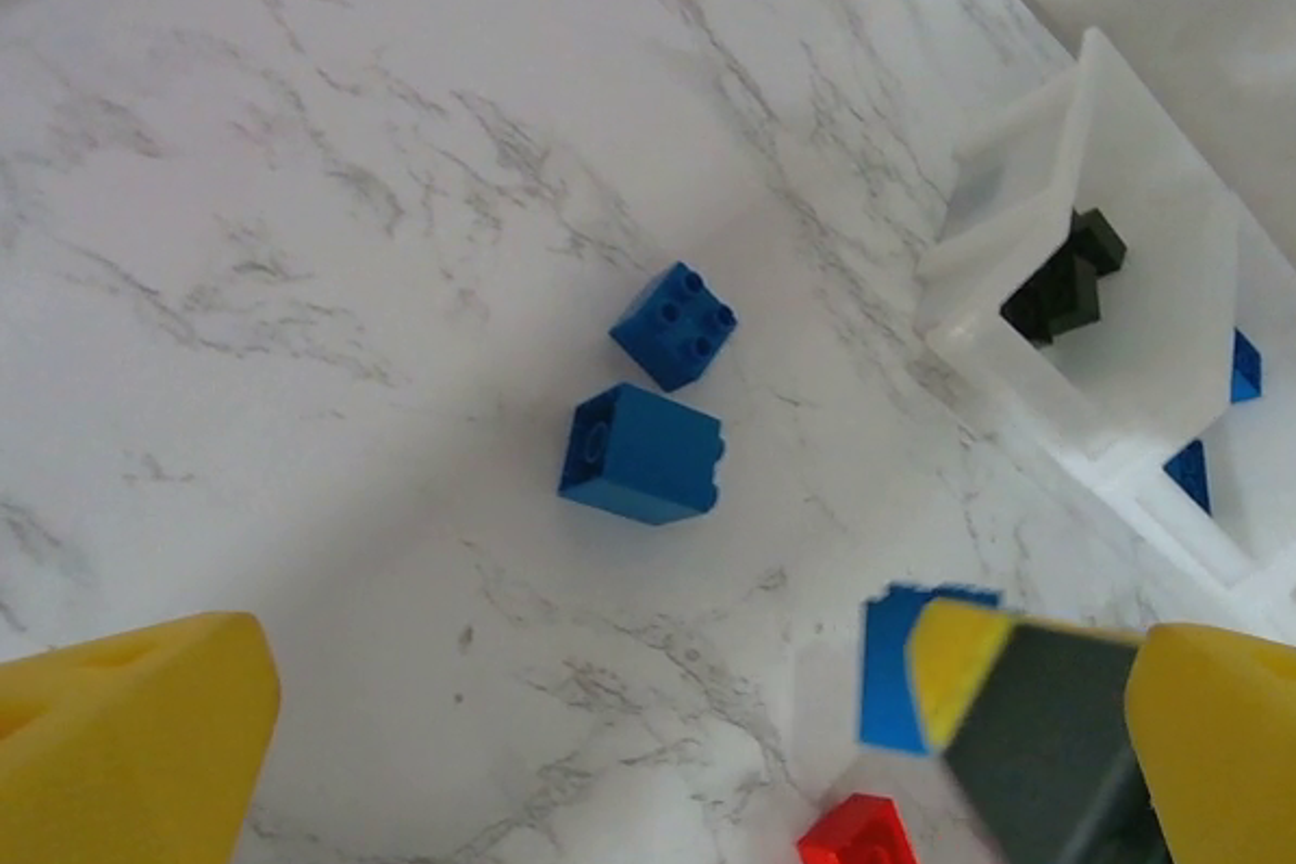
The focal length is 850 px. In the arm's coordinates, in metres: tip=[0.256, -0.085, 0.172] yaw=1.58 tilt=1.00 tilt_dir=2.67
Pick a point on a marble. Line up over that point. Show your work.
Marble: at (354, 150)
Spot straight below the gripper: (335, 666)
Error right in the image ≈ -0.017 m (measured parallel to the ground, though from here the point appears right of the landing spot)
Error up in the image ≈ 0.152 m
Image right, in the arm's axes = (cos(yaw), sin(yaw)) = (cos(1.58), sin(1.58)) = (-0.009, 1.000)
Image up, in the arm's axes = (-sin(yaw), cos(yaw)) = (-1.000, -0.009)
Move = error right * image right + error up * image up = -0.017 * (-0.009, 1.000) + 0.152 * (-1.000, -0.009) = (-0.152, -0.018) m
Target = tip + move = (0.256, -0.085) + (-0.152, -0.018) = (0.104, -0.103) m
Distance to move = sqrt((-0.152)^2 + (-0.018)^2) = 0.153 m
Already lined up (within 0.02 m)? 0.153 >= 0.02, so no
